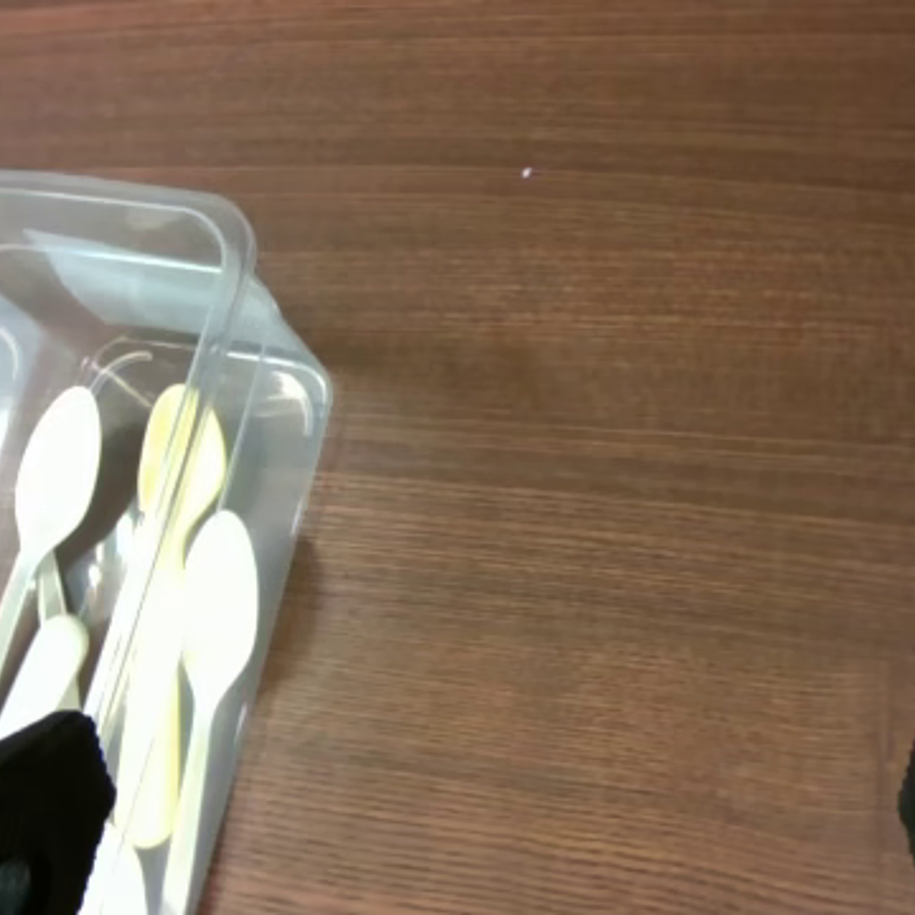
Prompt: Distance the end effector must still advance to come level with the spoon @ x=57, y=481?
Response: approximately 19.9cm

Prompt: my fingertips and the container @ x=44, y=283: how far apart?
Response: approximately 27.9cm

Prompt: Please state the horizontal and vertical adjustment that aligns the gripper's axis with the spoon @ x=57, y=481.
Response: left: 16.7cm / down: 6.4cm

